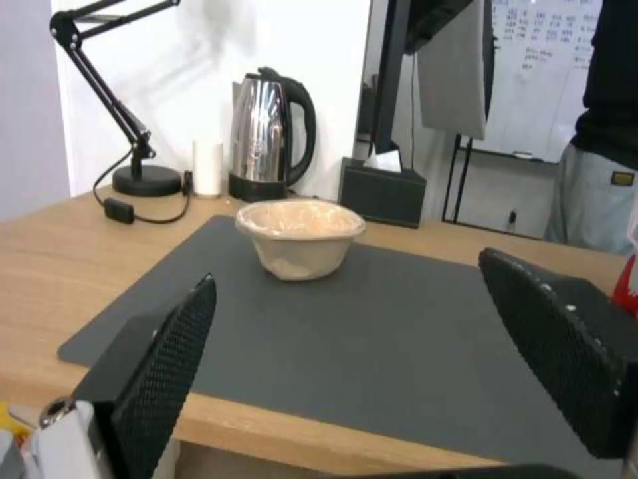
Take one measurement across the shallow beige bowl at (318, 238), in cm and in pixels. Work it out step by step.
True size ≈ 14.5 cm
Opposite edges: (252, 242), (356, 236)
Apparent size = √((356 − 252)² + (242 − 236)²) = 104 px
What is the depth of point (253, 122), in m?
0.738
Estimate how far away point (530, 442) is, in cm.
28.6
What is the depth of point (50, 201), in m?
0.919
